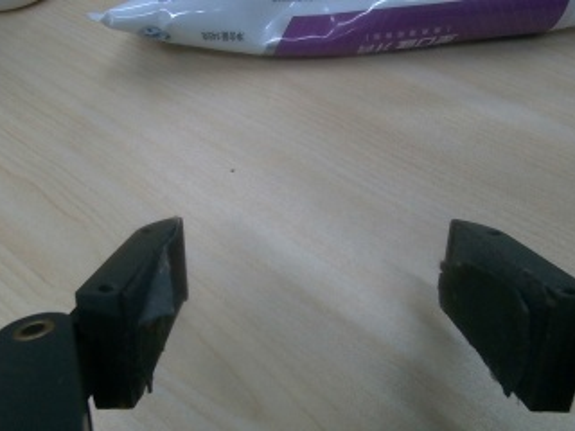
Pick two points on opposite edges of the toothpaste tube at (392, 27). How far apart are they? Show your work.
Actual size: about 17.6 cm
Edge pixels: (110, 27), (563, 27)
Apparent size = 563 - 110 = 453 px
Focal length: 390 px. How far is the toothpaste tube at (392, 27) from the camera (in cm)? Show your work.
Distance = focal length * actual size / apparent size = 390 * 17.6 / 453 = 15.2 cm
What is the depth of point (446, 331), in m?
0.114
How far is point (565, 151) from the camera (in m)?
0.134
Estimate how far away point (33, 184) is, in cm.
15.4
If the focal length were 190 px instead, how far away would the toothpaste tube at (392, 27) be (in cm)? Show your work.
Distance = focal length * actual size / apparent size = 190 * 17.6 / 453 = 7.4 cm
